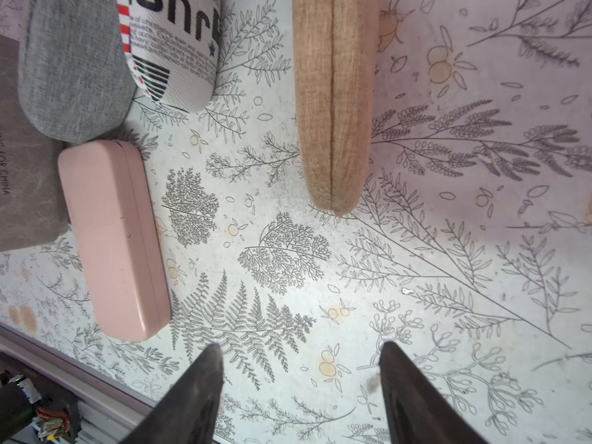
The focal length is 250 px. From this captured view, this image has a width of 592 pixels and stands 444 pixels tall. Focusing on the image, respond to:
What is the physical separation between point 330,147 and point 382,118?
60mm

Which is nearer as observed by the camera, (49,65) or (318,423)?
(49,65)

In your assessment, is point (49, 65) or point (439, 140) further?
point (49, 65)

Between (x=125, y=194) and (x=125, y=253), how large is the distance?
0.160 ft

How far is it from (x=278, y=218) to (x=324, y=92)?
0.09 meters

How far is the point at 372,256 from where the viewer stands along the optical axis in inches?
6.37

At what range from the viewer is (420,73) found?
136 millimetres

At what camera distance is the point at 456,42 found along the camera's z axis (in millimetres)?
129

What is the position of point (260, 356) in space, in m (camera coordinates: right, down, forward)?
(-0.029, 0.101, 0.202)

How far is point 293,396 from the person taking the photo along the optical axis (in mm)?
200

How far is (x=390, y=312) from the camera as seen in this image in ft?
0.54

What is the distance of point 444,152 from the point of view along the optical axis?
0.457 ft

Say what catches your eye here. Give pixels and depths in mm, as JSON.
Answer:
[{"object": "tan case", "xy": [333, 115], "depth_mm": 103}]

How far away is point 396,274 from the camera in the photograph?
159mm

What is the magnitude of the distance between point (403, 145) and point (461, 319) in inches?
4.18

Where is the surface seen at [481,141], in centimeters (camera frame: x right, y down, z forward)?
(10.2, -4.1, 13.4)

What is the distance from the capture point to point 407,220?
15.2cm
